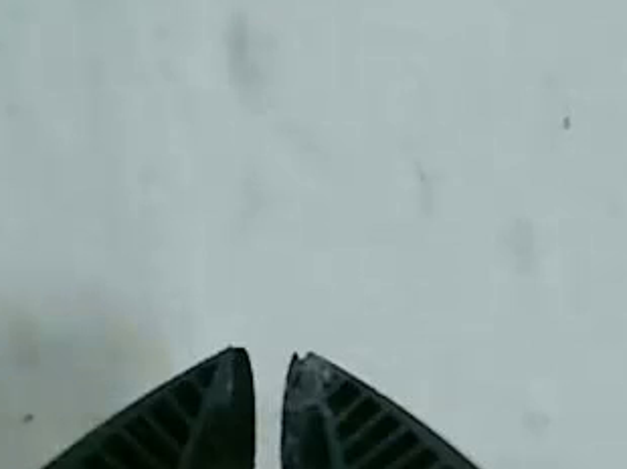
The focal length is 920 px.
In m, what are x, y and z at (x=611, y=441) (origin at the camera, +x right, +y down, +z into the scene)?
(0.058, 0.040, 0.180)

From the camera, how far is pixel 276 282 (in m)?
0.159

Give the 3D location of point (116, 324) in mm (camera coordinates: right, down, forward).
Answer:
(-32, 15, 147)

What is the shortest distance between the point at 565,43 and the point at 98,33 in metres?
0.094

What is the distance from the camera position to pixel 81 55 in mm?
152

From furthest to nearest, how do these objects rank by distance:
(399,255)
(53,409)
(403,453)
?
(399,255), (53,409), (403,453)

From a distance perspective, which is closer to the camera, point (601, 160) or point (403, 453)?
point (403, 453)

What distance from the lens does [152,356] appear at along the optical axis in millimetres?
149

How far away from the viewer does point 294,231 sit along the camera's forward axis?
0.530 feet

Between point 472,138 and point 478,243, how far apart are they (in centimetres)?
2.0

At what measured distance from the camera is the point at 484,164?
0.179m

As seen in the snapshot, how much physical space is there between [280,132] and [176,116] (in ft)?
0.061

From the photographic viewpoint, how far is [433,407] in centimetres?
16.7

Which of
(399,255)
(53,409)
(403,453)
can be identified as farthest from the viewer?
(399,255)

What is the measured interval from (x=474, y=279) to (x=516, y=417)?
2.7 centimetres

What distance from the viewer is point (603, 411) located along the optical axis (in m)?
0.180

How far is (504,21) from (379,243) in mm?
54

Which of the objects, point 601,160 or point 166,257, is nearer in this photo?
point 166,257

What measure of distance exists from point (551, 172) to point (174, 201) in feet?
0.252

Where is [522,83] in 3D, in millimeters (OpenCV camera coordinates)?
(41, -30, 185)

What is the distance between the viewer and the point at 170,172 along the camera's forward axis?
155mm

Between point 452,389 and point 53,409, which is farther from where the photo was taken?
point 452,389

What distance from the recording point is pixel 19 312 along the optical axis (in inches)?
5.58
